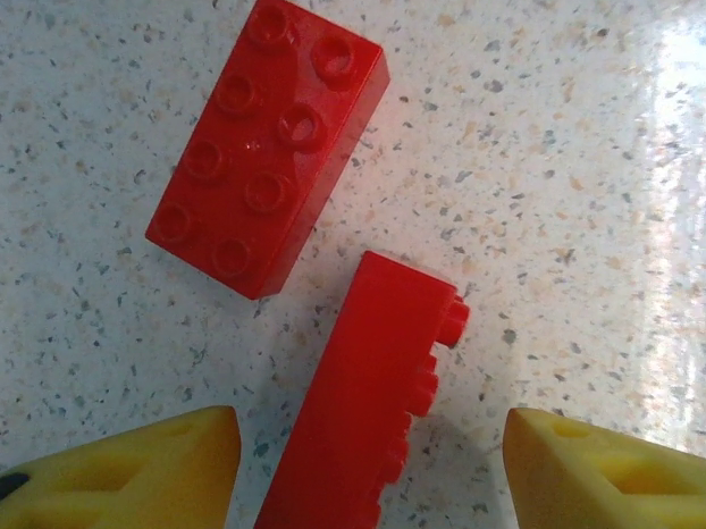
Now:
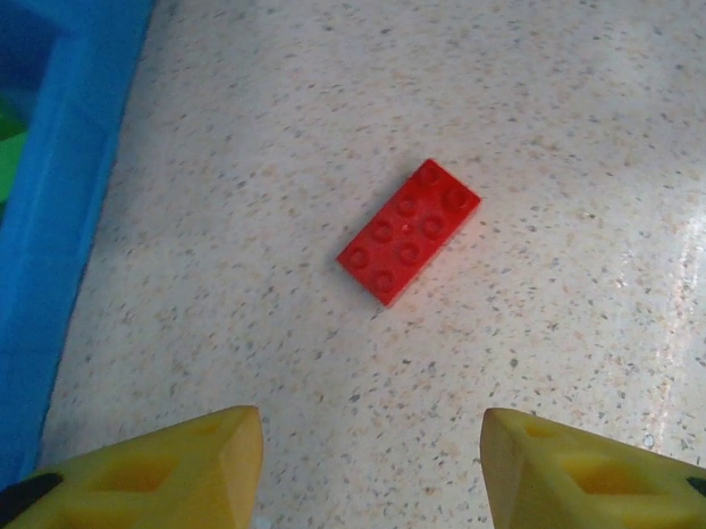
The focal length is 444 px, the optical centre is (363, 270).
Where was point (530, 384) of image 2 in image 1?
[545, 365]
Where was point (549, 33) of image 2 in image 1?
out of view
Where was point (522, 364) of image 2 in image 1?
[525, 336]
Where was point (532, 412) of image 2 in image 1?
[557, 411]
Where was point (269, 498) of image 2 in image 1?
out of view
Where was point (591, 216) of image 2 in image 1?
[602, 32]
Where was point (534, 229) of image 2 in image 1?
[498, 87]
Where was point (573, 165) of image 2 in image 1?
out of view
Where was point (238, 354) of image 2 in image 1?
[68, 419]
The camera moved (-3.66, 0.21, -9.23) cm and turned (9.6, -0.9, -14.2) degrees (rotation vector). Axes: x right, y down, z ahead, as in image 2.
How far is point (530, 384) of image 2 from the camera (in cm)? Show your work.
In image 1: (545, 365)
Lens distortion: small
Without the rotation = (545, 365) rotated by (-9.6, 0.9, 14.2) degrees = (524, 493)
Parallax in y = 493 - 384 = 109 px
Pixels from centre = 493 - 270 = 223 px
Depth = (focal length * move down - pixels from centre * move ahead) / parallax = (444 * 0.21 - 223 * (-9.23)) / 109 = (93.24 - (-2058.29)) / 109 = 2151.53 / 109 = 19.7 cm
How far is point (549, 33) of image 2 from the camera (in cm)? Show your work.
In image 1: out of view, so can't triangulate
Depth ~ 22.0 cm
